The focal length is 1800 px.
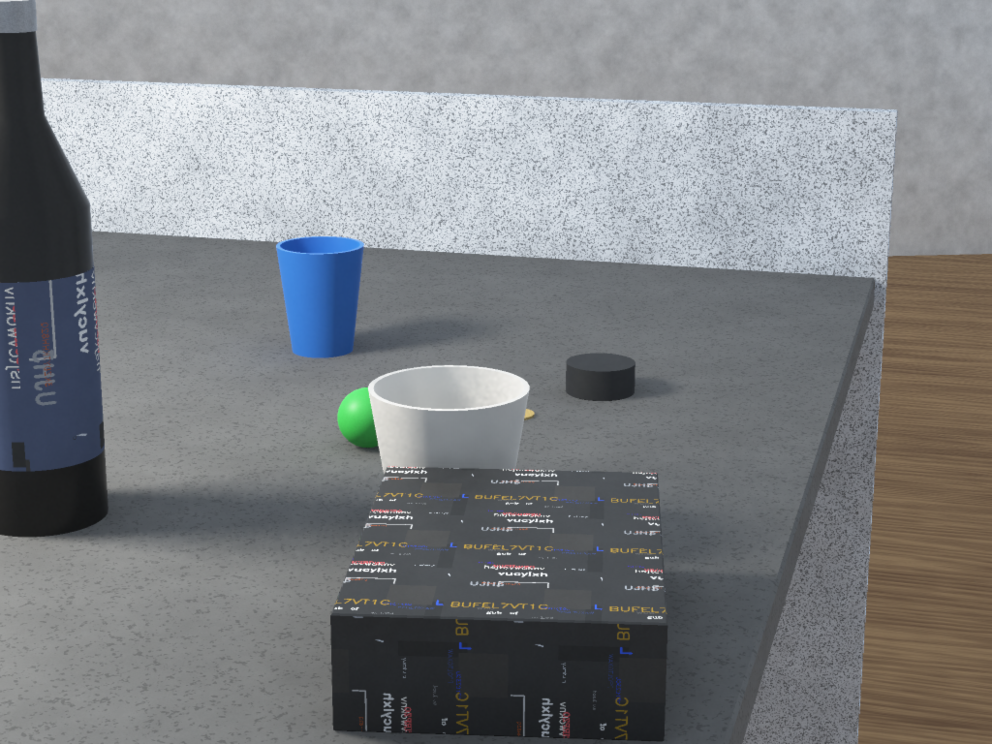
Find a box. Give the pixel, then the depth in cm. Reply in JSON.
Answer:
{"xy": [505, 606], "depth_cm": 79.9}

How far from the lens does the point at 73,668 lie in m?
0.87

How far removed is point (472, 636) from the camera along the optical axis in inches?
31.07

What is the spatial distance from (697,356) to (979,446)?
195.1cm

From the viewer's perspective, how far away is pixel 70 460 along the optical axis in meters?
1.03

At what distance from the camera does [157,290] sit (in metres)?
1.63

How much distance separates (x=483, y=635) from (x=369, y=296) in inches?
33.39

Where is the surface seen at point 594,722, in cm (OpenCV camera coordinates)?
(4.3, 15.5, 79.7)

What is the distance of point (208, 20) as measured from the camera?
14.520ft

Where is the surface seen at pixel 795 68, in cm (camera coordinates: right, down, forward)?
(76.9, -77.9, 462.4)

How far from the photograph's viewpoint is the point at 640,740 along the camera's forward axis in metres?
0.80

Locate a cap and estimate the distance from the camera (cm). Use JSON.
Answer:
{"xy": [600, 377], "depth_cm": 129.6}

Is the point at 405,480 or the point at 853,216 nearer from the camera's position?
the point at 405,480

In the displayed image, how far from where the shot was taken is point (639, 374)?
1.37 m

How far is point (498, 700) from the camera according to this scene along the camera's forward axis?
797 millimetres

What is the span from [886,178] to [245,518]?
0.83 m

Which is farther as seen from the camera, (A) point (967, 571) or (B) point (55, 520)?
(A) point (967, 571)

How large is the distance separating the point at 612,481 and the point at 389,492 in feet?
0.39

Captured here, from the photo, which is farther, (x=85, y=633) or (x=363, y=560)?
(x=85, y=633)
